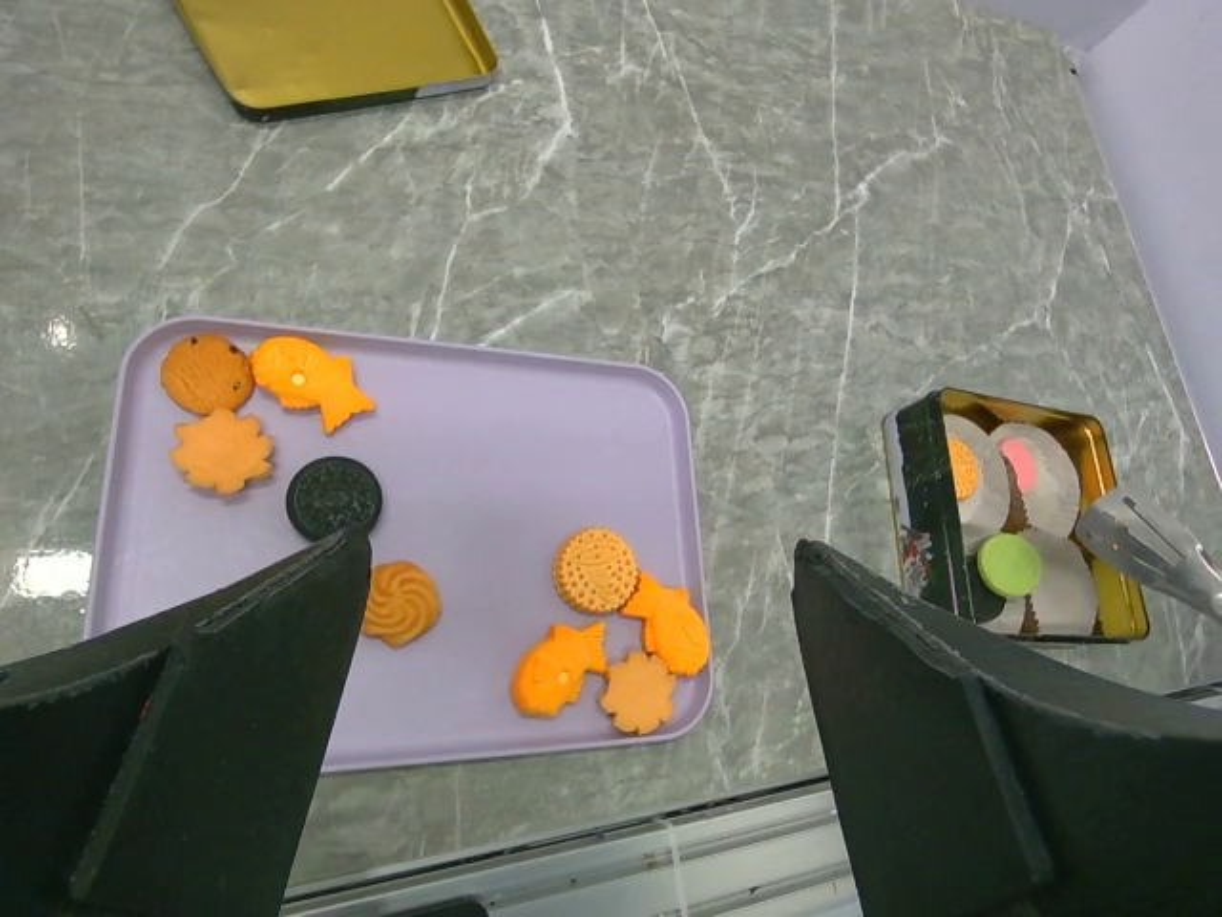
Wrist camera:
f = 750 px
Prompt: Determine if the purple tray at 499,449 sits right or left of the orange cookie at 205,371 in the picture.
Response: right

Prompt: Would you say the orange cookie is narrower than 3 centimeters?
Response: No

